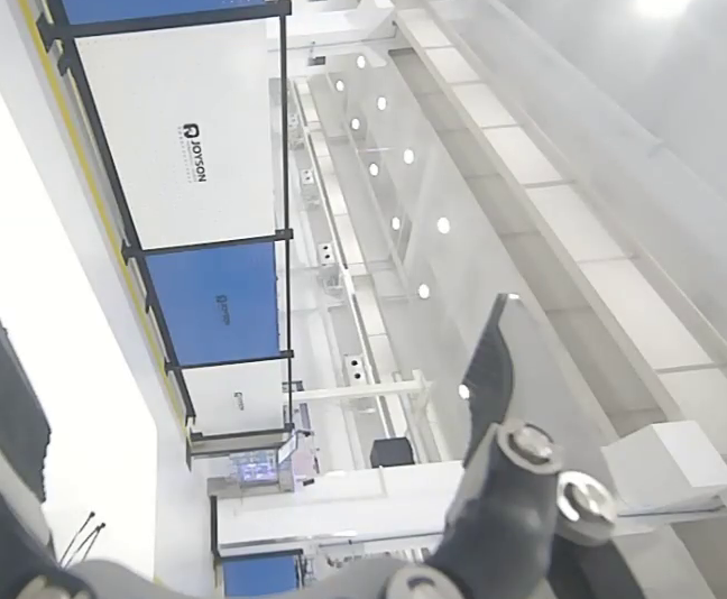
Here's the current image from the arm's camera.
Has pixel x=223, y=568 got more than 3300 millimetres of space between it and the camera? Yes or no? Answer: Yes.
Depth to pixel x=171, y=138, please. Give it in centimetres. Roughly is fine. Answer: Roughly 217 centimetres.
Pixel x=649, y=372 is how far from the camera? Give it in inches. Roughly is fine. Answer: That's 139 inches.
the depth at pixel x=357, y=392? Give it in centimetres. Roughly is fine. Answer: The camera is 553 centimetres from pixel x=357, y=392.
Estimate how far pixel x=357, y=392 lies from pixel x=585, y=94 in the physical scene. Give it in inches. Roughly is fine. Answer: Close to 130 inches.
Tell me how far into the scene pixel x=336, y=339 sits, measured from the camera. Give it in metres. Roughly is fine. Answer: About 6.10 metres.
